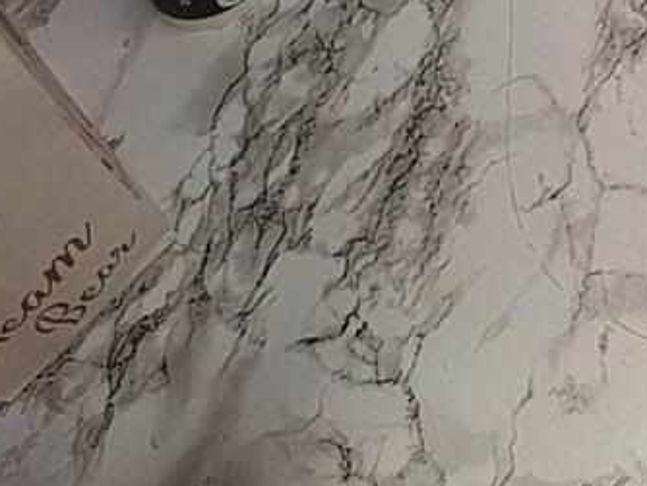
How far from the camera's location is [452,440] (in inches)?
9.71

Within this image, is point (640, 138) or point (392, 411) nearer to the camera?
point (392, 411)

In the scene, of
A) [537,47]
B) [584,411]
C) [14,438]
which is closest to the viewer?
[584,411]

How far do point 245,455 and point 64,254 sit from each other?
0.345 feet

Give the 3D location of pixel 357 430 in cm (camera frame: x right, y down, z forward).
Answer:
(1.2, 7.4, 25.3)

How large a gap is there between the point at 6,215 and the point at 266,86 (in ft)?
0.50

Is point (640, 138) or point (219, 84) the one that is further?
point (219, 84)

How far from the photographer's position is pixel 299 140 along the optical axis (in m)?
0.29

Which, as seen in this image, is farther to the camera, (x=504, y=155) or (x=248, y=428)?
(x=504, y=155)

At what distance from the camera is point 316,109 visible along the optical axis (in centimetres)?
29.9

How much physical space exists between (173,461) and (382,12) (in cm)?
23.1

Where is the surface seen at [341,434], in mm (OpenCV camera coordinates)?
(6, 76, 253)

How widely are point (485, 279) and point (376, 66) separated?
11.4 cm

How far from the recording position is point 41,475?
0.858 feet

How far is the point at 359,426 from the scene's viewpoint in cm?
25.3

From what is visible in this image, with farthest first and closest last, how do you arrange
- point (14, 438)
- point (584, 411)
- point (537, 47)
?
1. point (537, 47)
2. point (14, 438)
3. point (584, 411)

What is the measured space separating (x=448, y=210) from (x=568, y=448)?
0.11 meters

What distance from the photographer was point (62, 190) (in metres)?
0.20

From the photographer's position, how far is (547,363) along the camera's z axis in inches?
9.87

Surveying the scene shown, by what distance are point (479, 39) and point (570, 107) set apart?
56mm

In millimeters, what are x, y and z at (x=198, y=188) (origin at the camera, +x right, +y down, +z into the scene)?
(-57, -24, 294)

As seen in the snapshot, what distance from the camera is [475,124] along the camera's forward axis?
28.7 centimetres

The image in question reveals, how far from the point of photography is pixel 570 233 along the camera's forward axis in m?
0.27
